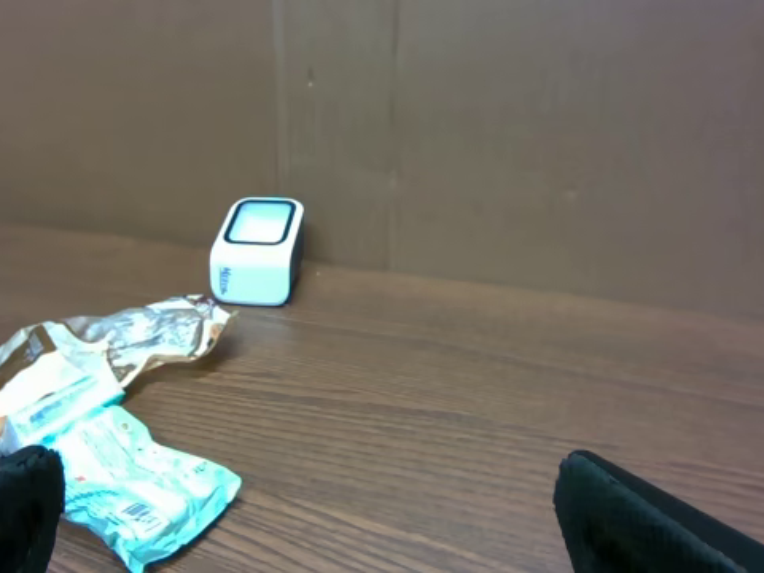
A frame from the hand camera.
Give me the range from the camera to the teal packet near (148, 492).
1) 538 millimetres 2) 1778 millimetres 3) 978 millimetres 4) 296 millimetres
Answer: 4
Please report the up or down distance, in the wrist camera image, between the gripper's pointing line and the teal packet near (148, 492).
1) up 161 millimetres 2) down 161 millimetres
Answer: 2
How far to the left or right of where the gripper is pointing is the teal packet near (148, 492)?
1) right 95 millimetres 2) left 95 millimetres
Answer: 2
